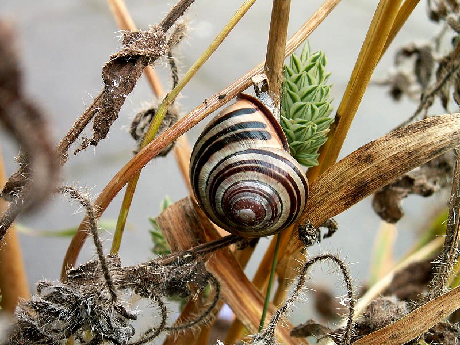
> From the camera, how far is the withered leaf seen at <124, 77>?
11.0 centimeters.
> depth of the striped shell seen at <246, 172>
11.6 centimeters.
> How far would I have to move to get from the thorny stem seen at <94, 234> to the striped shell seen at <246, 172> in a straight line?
2.7 centimeters.
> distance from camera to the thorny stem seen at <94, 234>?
10.5 centimeters.
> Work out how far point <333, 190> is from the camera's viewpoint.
11.9 centimeters.
